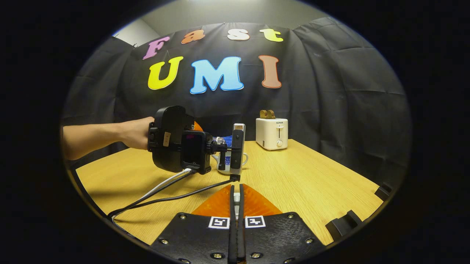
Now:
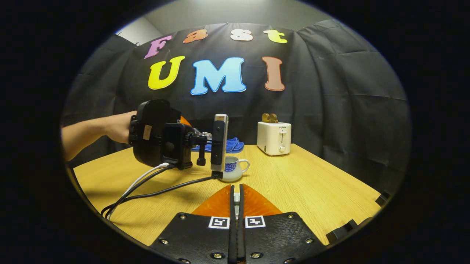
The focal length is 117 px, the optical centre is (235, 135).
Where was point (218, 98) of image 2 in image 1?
[217, 96]
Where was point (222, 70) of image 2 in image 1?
[220, 69]
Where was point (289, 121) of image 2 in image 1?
[286, 117]
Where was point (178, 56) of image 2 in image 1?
[176, 56]
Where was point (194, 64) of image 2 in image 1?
[193, 64]
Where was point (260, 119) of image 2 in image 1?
[258, 115]
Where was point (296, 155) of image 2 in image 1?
[293, 150]
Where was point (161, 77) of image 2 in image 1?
[160, 78]
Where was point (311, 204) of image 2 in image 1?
[308, 193]
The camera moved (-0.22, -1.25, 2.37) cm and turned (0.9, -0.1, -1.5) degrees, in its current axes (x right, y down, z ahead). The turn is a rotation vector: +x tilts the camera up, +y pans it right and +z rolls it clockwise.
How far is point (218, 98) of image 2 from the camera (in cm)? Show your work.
Same point in image 1: (217, 96)
Lens distortion: too large to triangulate
Depth by eye ≈ 67.5 cm
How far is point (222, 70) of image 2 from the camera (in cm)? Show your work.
Same point in image 1: (220, 69)
Lens distortion: too large to triangulate
Depth by eye ≈ 64.4 cm
